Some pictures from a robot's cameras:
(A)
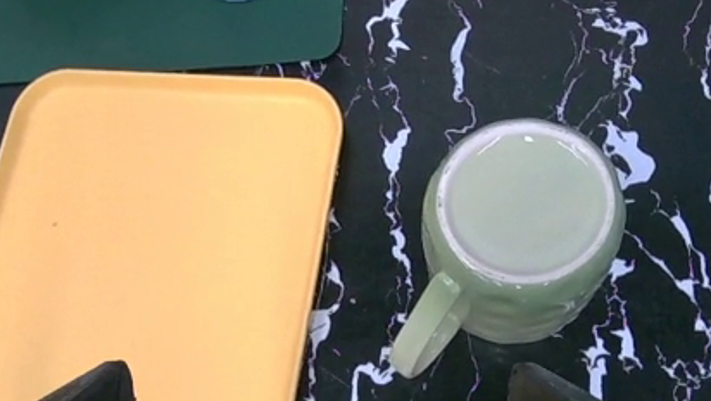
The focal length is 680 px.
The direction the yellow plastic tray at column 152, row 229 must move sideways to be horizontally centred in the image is right.
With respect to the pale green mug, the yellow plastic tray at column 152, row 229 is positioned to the left in the frame.
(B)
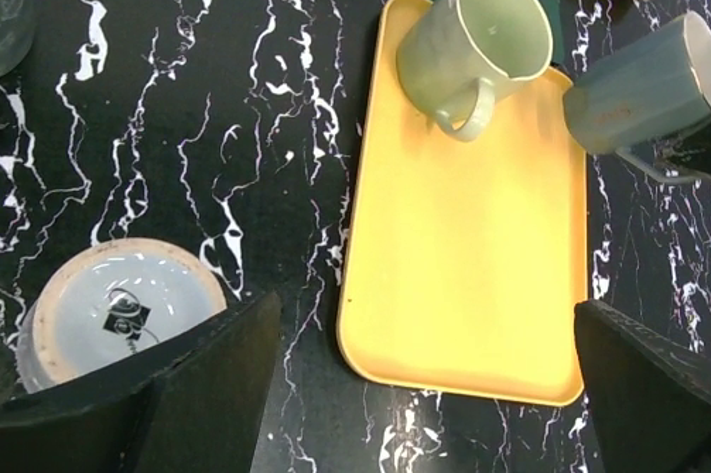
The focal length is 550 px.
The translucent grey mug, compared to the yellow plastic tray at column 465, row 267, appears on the right side in the image.
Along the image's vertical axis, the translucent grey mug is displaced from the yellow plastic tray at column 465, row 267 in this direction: up.
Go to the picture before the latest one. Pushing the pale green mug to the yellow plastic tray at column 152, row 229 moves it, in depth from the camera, farther
